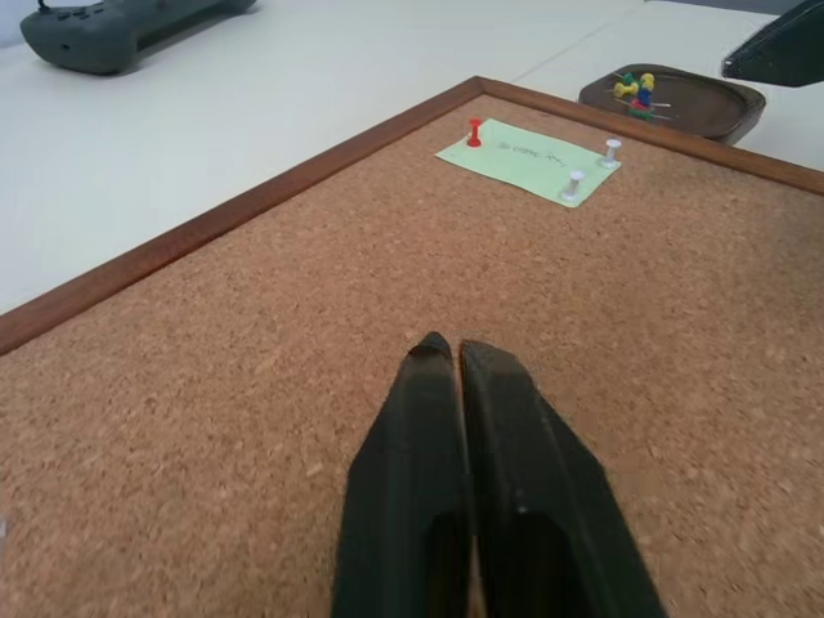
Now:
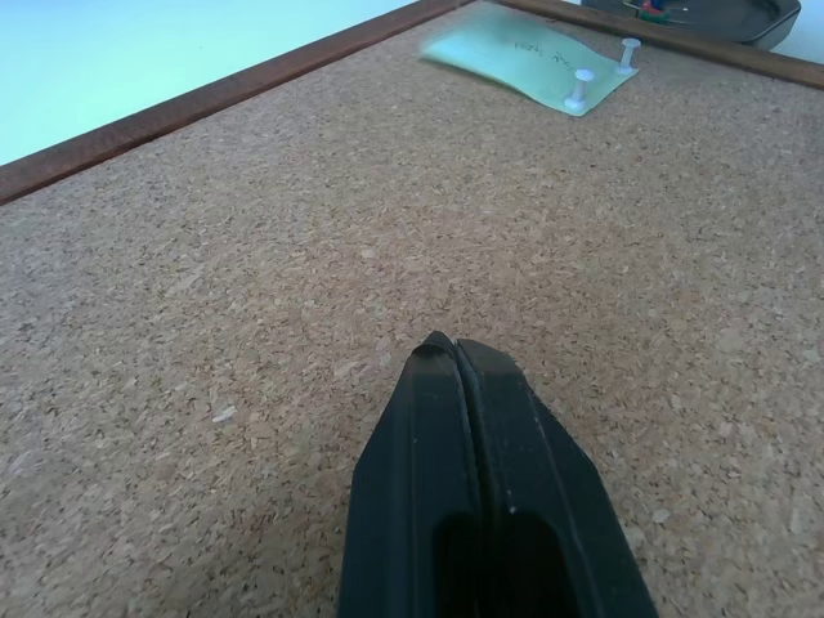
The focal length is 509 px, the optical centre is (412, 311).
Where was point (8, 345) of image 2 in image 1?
[138, 415]
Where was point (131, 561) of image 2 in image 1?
[260, 580]
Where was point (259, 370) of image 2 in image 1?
[336, 432]
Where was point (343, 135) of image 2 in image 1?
[380, 228]
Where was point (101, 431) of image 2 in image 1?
[222, 483]
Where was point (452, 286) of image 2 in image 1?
hidden
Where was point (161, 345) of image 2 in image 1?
[258, 414]
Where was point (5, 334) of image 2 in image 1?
[134, 406]
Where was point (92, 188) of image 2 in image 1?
[180, 279]
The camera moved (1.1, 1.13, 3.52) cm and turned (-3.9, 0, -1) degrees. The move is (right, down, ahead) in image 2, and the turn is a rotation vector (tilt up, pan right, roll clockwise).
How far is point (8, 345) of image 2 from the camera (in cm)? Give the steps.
In image 1: (138, 415)
Lens distortion: small
Without the rotation = (138, 415) rotated by (3.9, 0, 1) degrees = (140, 375)
Disparity in x = 140 - 8 = 132 px
Pixels from centre = 140 - 412 = -272 px
Depth = (focal length * move right - pixels from centre * move ahead) / disparity = (509 * 1.1 - (-272) * 3.52) / 132 = (559.9 - (-957.44)) / 132 = 1517.34 / 132 = 11.5 cm
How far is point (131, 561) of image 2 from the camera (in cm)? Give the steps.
In image 1: (260, 580)
Lens distortion: small
Without the rotation = (260, 580) rotated by (3.9, 0, 1) degrees = (261, 535)
Disparity in x = 261 - 131 = 130 px
Pixels from centre = 261 - 412 = -151 px
Depth = (focal length * move right - pixels from centre * move ahead) / disparity = (509 * 1.1 - (-151) * 3.52) / 130 = (559.9 - (-531.52)) / 130 = 1091.42 / 130 = 8.4 cm
